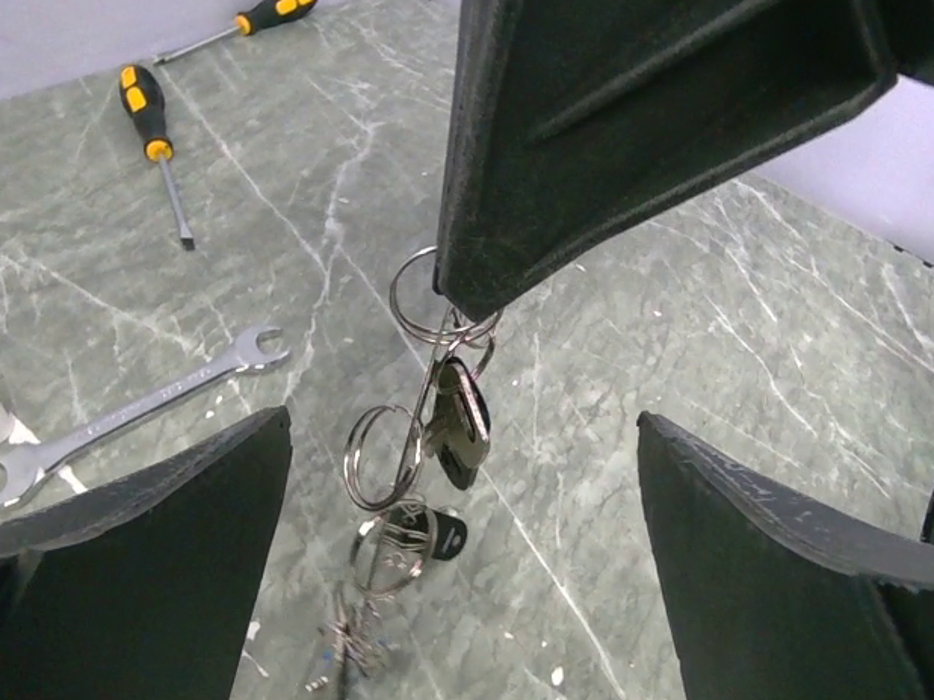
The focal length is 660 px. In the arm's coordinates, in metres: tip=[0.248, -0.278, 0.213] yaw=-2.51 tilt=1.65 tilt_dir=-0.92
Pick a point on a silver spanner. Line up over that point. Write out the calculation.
Silver spanner: at (30, 461)
Going straight down, the gripper lands at: (462, 422)
Error right in the picture ~ -0.192 m
Error up in the picture ~ 0.088 m, ignoring height (the point only appears below the landing spot because of the viewpoint)
Picture right, in the arm's axes = (cos(yaw), sin(yaw)) = (cos(-2.51), sin(-2.51)) = (-0.807, -0.590)
Picture up, in the arm's axes = (-sin(yaw), cos(yaw)) = (0.590, -0.807)
Move = error right * picture right + error up * picture up = -0.192 * (-0.807, -0.590) + 0.088 * (0.590, -0.807) = (0.207, 0.042) m
Target = tip + move = (0.248, -0.278) + (0.207, 0.042) = (0.455, -0.236) m
Distance to move = sqrt(0.207**2 + 0.042**2) = 0.211 m
Lined up before moving (within 0.02 m)? 0.211 >= 0.02, so no
